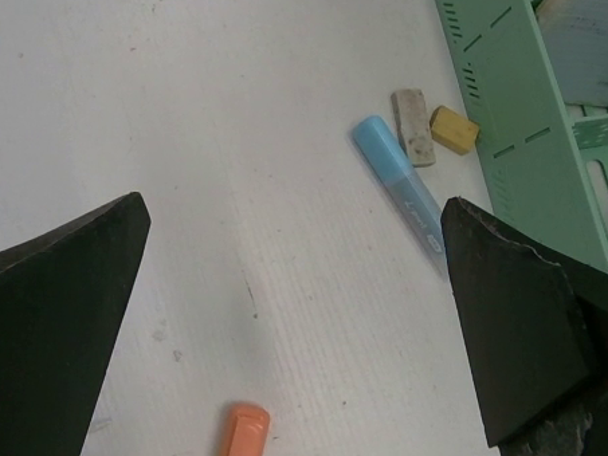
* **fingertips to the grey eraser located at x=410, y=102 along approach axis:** 174 mm
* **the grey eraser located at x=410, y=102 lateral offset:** right: 70 mm
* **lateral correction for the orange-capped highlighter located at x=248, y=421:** left: 29 mm
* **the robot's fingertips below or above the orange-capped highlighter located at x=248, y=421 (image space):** above
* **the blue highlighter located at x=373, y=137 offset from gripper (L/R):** right: 43 mm
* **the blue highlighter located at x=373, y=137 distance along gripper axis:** 141 mm
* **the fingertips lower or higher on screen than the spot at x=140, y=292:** higher
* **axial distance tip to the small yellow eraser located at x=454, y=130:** 160 mm
